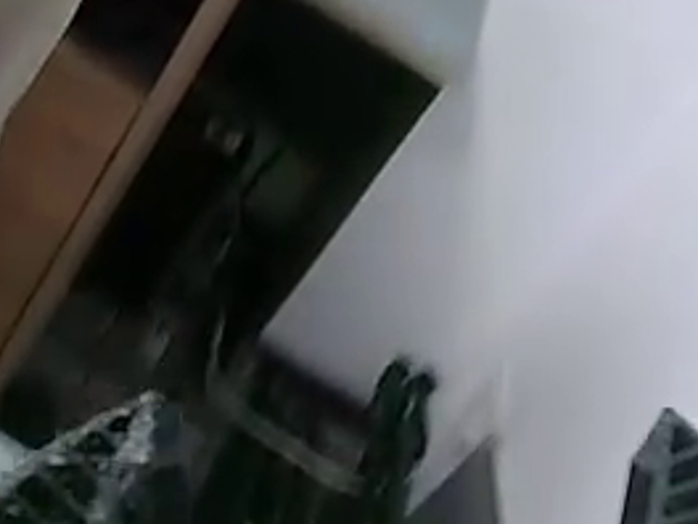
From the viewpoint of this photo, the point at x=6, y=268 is 4.0ft away.
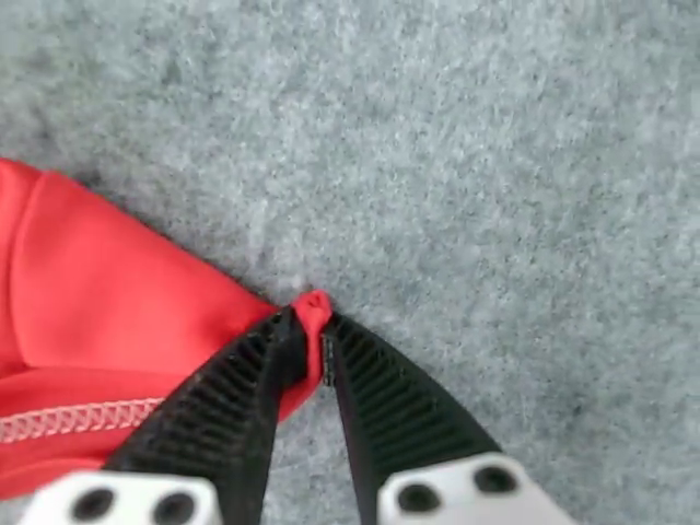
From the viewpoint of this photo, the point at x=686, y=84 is 0.4ft away.
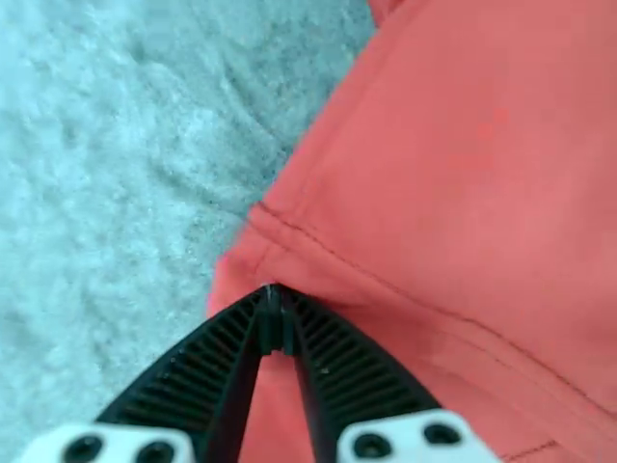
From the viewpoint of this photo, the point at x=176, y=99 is 0.4ft away.
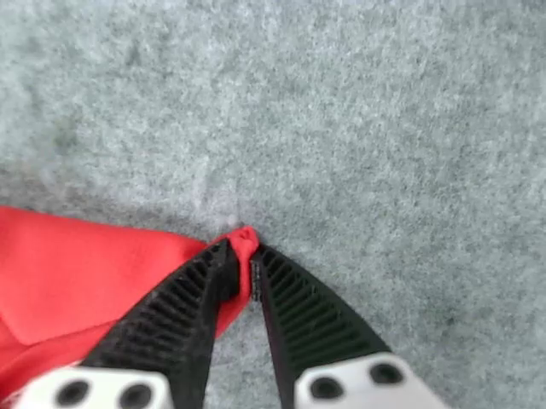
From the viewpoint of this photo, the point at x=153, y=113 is 0.4ft away.
